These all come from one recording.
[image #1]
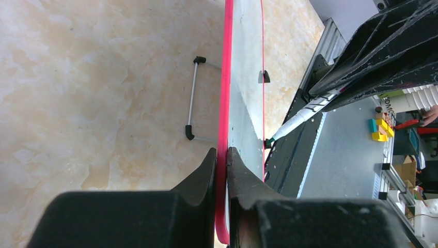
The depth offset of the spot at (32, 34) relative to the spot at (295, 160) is -26.0 centimetres.
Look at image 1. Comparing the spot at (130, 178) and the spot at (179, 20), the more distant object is the spot at (179, 20).
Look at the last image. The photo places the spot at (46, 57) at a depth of 27.7 centimetres.
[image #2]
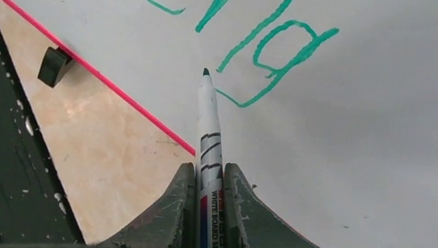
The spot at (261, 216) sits 9.2 centimetres from the camera.
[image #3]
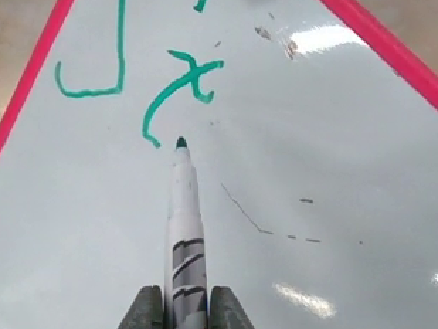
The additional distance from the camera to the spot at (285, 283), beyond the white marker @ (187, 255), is 6.2 centimetres.
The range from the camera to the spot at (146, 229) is 22.9 centimetres.
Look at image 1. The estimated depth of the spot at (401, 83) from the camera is 15.4 centimetres.
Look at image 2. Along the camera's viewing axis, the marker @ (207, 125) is 15.0 centimetres out.
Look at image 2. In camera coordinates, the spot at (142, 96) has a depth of 25.7 centimetres.
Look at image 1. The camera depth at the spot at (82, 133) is 28.5 centimetres.
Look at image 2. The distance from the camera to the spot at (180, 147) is 29.4 centimetres.
